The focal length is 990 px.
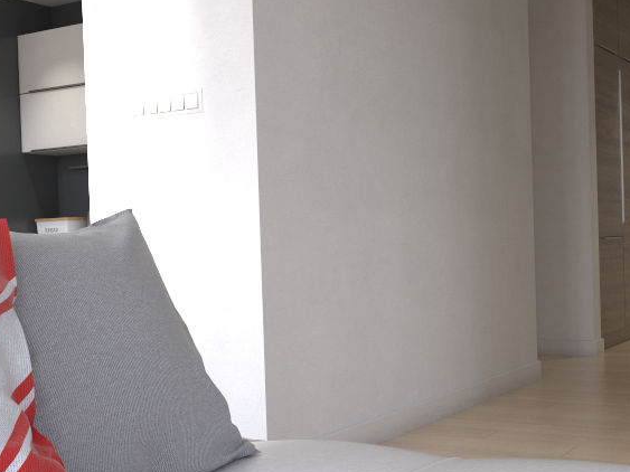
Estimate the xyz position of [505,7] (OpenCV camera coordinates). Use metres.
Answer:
(0.97, -1.17, 5.09)

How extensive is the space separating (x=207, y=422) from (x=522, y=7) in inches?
168

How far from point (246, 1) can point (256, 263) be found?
0.84m

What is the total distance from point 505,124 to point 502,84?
203mm

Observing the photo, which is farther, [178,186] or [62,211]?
[62,211]

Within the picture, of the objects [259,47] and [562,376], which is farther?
[562,376]

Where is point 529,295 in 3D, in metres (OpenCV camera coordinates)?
(1.15, 0.32, 5.28)

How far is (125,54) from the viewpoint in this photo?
350cm

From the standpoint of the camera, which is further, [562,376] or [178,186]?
[562,376]

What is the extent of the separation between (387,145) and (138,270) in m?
2.53

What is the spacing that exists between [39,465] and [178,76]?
7.90 ft

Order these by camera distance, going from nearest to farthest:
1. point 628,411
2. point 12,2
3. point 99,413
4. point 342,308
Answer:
point 99,413
point 342,308
point 628,411
point 12,2

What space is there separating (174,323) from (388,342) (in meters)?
2.47

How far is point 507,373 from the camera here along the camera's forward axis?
4946 mm

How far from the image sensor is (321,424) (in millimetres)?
3486

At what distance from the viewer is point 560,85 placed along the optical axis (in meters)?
6.35

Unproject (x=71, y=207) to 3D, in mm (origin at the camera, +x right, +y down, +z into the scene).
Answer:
(-1716, -199, 7017)

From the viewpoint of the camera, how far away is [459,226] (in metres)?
4.53

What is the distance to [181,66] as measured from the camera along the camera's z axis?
3.37m

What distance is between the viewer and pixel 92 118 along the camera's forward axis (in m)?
3.59

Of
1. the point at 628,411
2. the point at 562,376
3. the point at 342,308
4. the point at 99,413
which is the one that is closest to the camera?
the point at 99,413

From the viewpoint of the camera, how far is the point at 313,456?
5.21 feet

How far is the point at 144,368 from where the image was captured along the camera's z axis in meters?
1.41
